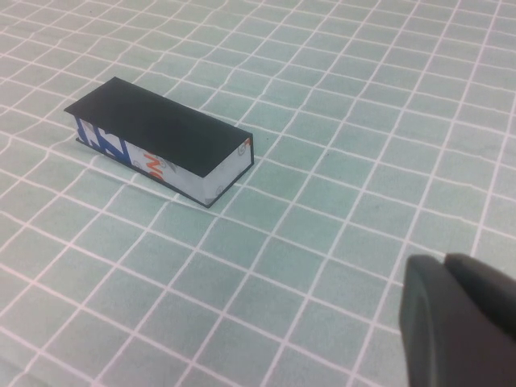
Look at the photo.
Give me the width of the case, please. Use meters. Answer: My estimate is 0.075 meters.
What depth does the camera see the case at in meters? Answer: 0.420 meters or so.
